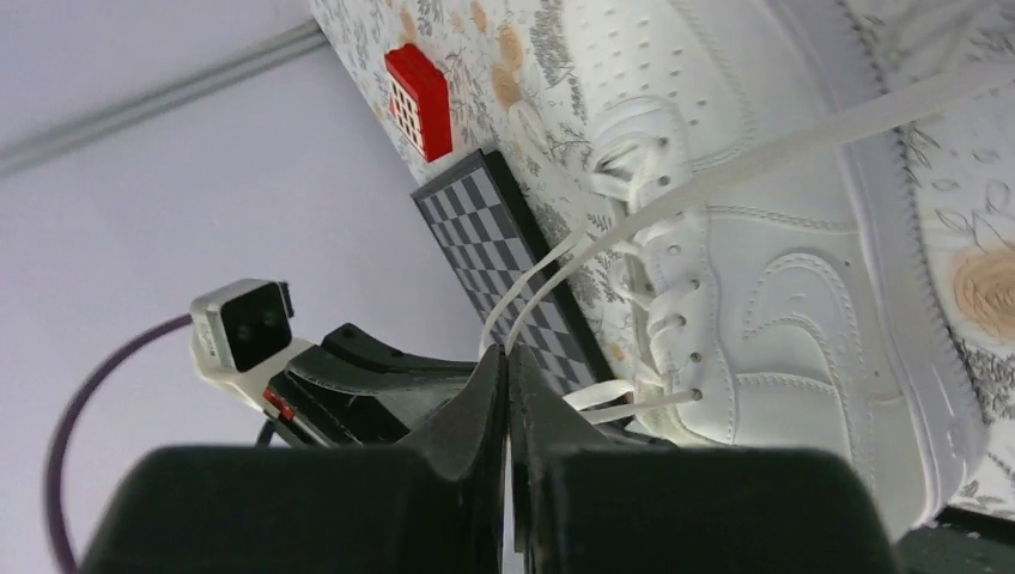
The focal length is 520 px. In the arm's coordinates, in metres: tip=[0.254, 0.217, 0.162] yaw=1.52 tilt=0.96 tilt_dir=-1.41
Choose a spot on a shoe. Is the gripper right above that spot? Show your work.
Shoe: pixel (790, 275)
Spot straight below the gripper: (749, 196)
Gap right in the picture: about 0.028 m
Gap up in the picture: about -0.016 m
Picture right, in the arm's axes = (cos(yaw), sin(yaw)) = (cos(1.52), sin(1.52)) = (0.051, 0.999)
Picture up, in the arm's axes = (-sin(yaw), cos(yaw)) = (-0.999, 0.051)
Move = gap right * picture right + gap up * picture up = 0.028 * (0.051, 0.999) + (-0.016) * (-0.999, 0.051) = (0.017, 0.027) m
Target = tip + move = (0.254, 0.217) + (0.017, 0.027) = (0.271, 0.244) m
Length of the move = sqrt(0.017^2 + 0.027^2) = 0.032 m
Lined up (within 0.02 m)? 0.032 >= 0.02, so no
